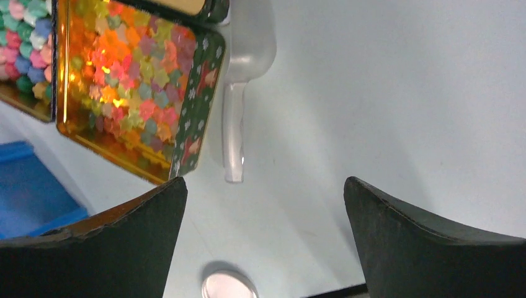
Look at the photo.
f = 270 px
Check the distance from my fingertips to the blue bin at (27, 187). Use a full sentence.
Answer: From the end effector fingertips to the blue bin at (27, 187) it is 16.9 in.
